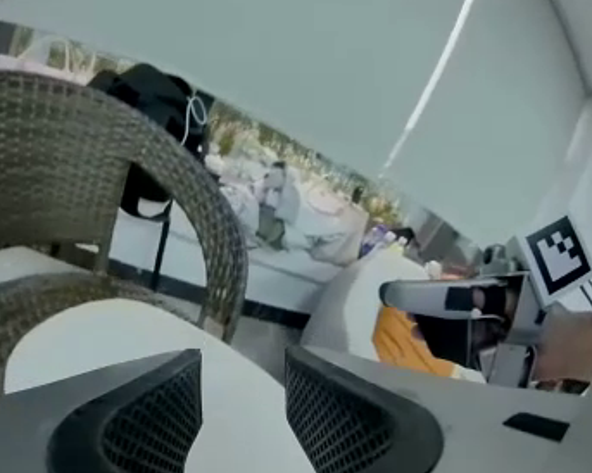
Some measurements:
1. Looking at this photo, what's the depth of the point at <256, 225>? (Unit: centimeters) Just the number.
87.8
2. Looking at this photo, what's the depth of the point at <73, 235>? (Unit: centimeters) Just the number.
32.9
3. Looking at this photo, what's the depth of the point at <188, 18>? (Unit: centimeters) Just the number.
65.1
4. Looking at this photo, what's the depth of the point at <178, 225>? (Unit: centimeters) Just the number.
79.1
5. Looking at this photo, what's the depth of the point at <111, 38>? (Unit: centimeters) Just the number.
58.6
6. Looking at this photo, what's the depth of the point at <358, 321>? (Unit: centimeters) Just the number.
77.6
